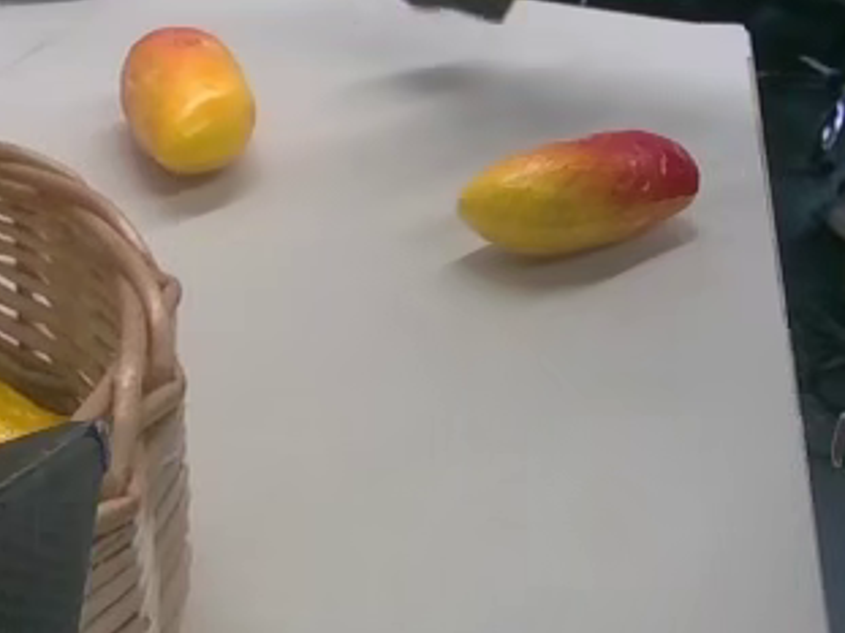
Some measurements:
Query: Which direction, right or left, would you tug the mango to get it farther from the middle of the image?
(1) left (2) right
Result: 2
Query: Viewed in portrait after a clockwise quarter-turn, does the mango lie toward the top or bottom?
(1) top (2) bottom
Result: 2
